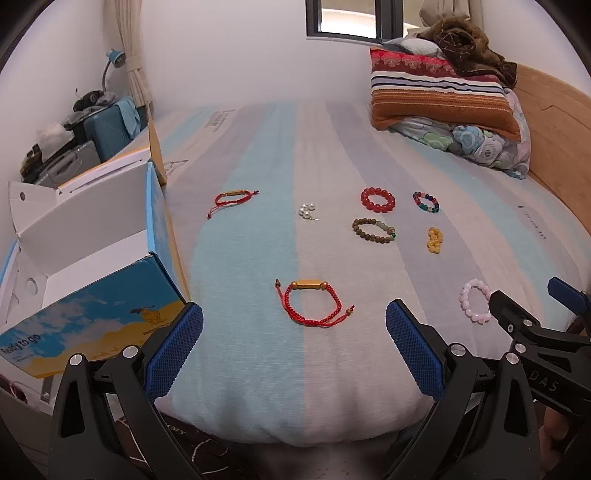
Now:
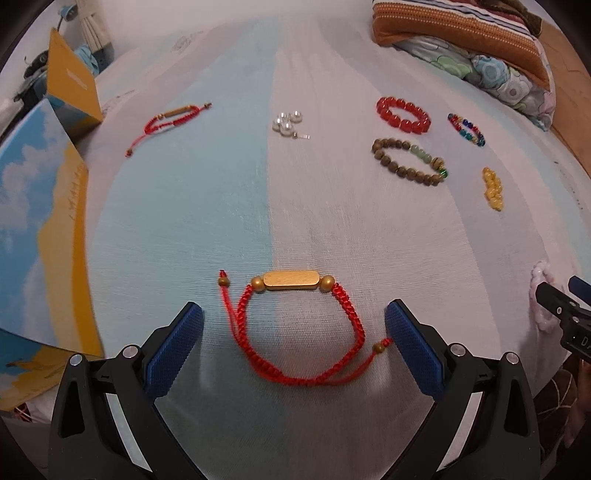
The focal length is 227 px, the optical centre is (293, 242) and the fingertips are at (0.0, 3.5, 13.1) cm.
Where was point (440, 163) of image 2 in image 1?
[392, 229]
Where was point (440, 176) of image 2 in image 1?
[391, 237]
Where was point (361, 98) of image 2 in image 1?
[351, 189]
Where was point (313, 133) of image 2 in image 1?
[320, 217]
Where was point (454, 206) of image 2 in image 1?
[398, 253]
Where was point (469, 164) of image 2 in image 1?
[417, 227]
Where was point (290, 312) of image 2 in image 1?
[307, 297]
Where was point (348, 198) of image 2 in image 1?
[335, 250]
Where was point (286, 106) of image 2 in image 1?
[304, 197]
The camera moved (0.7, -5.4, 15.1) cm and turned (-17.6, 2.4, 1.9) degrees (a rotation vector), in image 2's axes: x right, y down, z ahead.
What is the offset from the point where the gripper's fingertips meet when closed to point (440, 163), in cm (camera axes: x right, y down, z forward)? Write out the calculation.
Same point in image 1: (392, 229)
Lens distortion: too large to triangulate
Estimated depth ≈ 15.8 cm
Right of the camera ≈ 12.7 cm
Down from the camera ≈ -6.9 cm
From the fingertips = (right, down, depth) - fingertips = (12.7, -6.9, 15.8) - (0.0, 3.5, 13.1) = (12.7, -10.4, 2.7) cm
Would the fingertips close on that exact spot? no
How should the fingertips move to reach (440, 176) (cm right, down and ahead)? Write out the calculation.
Same point in image 1: (391, 237)
Lens distortion: too large to triangulate
Estimated depth ≈ 15.6 cm
Right of the camera ≈ 12.3 cm
Down from the camera ≈ -5.5 cm
From the fingertips = (right, down, depth) - fingertips = (12.3, -5.5, 15.6) - (0.0, 3.5, 13.1) = (12.3, -9.0, 2.5) cm
Would the fingertips close on that exact spot? no
